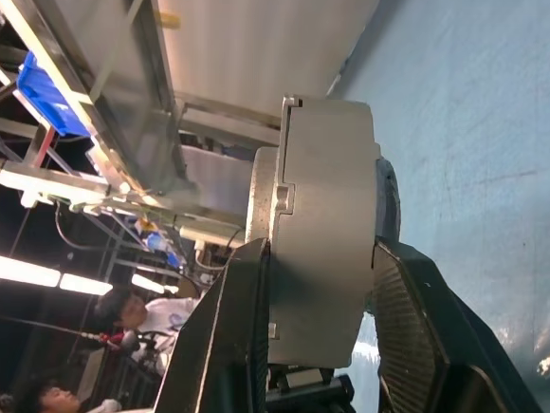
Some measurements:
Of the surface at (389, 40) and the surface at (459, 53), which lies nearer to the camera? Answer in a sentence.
It's the surface at (459, 53).
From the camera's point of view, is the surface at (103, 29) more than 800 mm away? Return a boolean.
False
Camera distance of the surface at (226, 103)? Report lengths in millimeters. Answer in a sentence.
The surface at (226, 103) sits about 1076 mm away.
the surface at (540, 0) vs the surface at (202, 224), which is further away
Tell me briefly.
The surface at (202, 224).
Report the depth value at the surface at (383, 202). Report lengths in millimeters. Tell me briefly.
Roughly 104 mm from the viewpoint.
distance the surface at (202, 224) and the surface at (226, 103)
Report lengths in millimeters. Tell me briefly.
About 375 mm.
